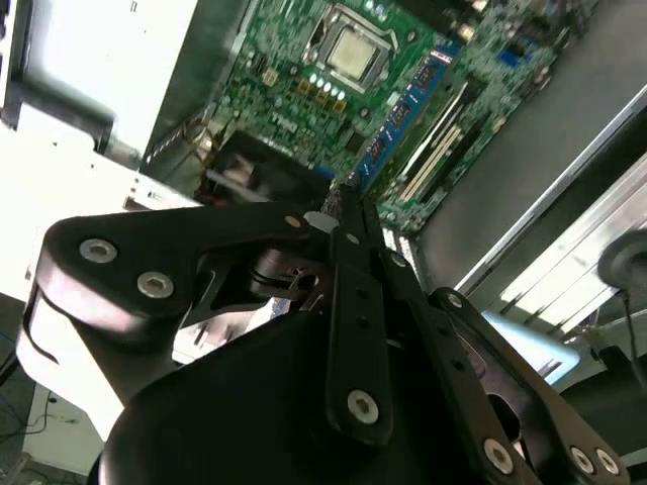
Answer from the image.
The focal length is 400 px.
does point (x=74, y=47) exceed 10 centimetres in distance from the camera Yes
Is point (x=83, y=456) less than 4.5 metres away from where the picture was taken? Yes
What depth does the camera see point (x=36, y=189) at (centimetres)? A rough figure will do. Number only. 45
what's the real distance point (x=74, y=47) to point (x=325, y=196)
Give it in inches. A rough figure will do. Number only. 8
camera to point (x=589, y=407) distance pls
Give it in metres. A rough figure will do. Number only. 1.09
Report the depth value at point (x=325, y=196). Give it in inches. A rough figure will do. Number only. 13
